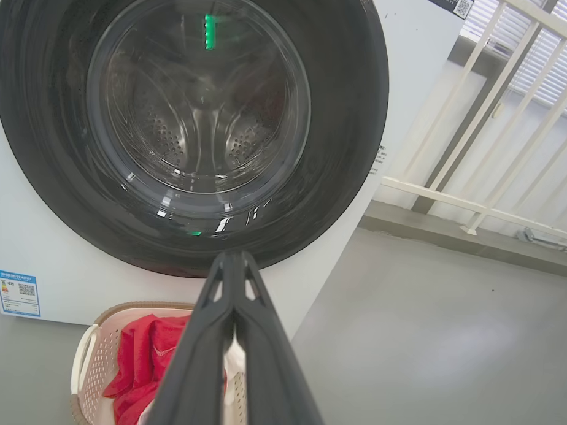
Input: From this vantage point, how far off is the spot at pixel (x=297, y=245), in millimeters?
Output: Maybe 506 mm.
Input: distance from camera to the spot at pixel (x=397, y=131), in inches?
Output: The camera is 17.7 in from the spot at pixel (x=397, y=131).
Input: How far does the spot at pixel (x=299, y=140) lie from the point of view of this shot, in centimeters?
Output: That's 46.0 cm.
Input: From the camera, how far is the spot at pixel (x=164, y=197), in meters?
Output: Estimated at 0.459 m.
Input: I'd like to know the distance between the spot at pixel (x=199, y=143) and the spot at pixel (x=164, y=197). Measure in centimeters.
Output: Somewhere around 10.1 cm.
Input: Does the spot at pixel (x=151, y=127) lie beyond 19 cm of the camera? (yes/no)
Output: yes
